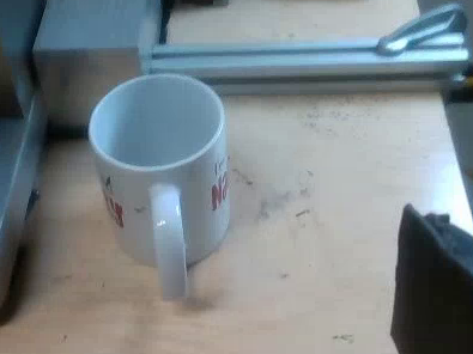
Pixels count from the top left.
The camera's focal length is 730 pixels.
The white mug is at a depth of 403 millimetres.
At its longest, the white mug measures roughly 137 millimetres.
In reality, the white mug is 75 millimetres wide.
